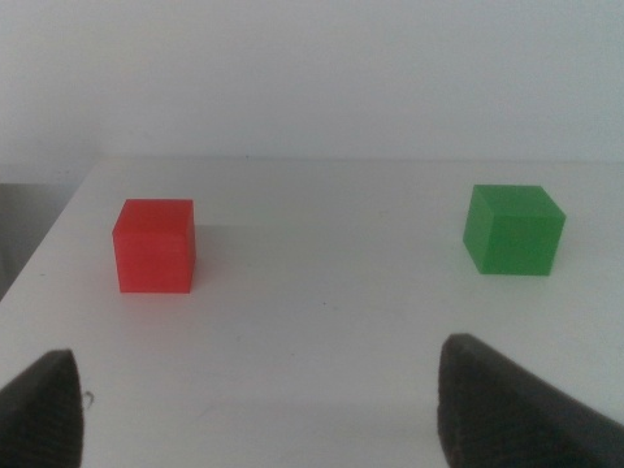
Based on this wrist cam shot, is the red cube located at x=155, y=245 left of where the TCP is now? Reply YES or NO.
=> YES
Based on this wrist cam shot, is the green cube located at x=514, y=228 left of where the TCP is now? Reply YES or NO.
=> NO
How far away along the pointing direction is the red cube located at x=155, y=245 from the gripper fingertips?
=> about 27.2 cm
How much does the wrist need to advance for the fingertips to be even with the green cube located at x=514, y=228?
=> about 28.9 cm
